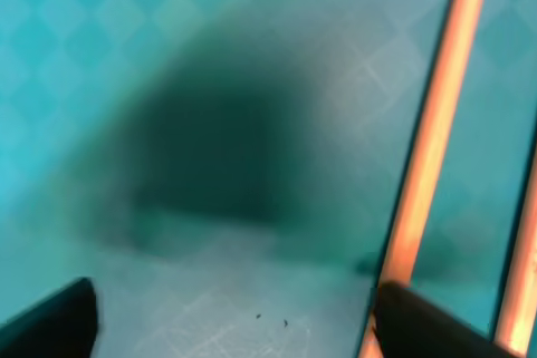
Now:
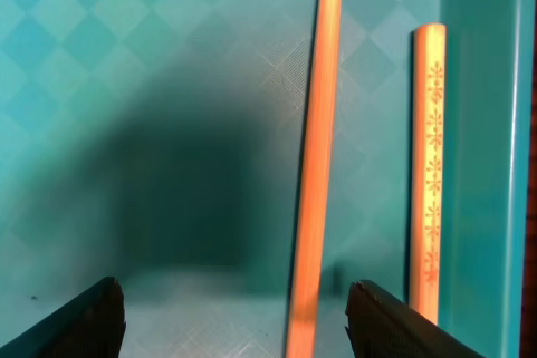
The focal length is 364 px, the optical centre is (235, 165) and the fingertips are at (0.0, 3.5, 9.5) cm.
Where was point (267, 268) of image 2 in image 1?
[346, 237]
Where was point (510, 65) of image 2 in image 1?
out of view
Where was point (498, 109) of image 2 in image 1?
out of view
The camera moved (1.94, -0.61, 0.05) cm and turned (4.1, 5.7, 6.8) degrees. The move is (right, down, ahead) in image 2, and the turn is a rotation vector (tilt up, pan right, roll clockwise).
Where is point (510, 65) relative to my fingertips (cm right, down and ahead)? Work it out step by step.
Match in image 1: out of view, so can't triangulate
Depth ≈ 9.0 cm
Right of the camera = (x − centre x) × depth / focal length = (510 − 235) × 9.0 / 364 = 6.8 cm
Down from the camera = (y − centre y) × depth / focal length = (65 − 165) × 9.0 / 364 = -2.5 cm
Offset = (right, down, depth) − fingertips = (6.8, -2.5, 9.0) − (0.0, 3.5, 9.5) = (6.8, -6.0, -0.5) cm
Would closing now pinch that exact spot? no
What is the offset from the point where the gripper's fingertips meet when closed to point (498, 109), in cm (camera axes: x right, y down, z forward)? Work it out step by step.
Match in image 1: out of view, so can't triangulate
Depth ≈ 9.2 cm
Right of the camera = (x − centre x) × depth / focal length = (498 − 235) × 9.2 / 364 = 6.6 cm
Down from the camera = (y − centre y) × depth / focal length = (109 − 165) × 9.2 / 364 = -1.4 cm
Offset = (right, down, depth) − fingertips = (6.6, -1.4, 9.2) − (0.0, 3.5, 9.5) = (6.6, -4.9, -0.3) cm
Would closing now pinch that exact spot? no
